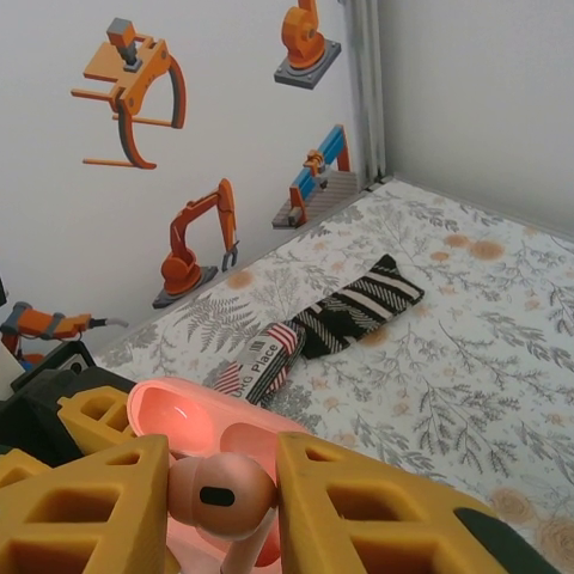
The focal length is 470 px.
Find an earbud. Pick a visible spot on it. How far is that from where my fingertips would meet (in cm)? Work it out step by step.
Where the fingertips would meet: pixel (223, 457), depth ≈ 9.4 cm
Earbud: pixel (223, 493), depth ≈ 8.4 cm
Forward = object depth - fingertip depth = 8.4 - 9.4 = -1.0 cm
Right of the fingertips ≈ 0.0 cm
Down from the fingertips ≈ 0.3 cm
Distance = √(forward² + right² + down²) = √((-1.0)² + 0.0² + 0.3²) = 1.0 cm
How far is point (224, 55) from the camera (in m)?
0.639
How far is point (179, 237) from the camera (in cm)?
73.6
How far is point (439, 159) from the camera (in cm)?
77.7
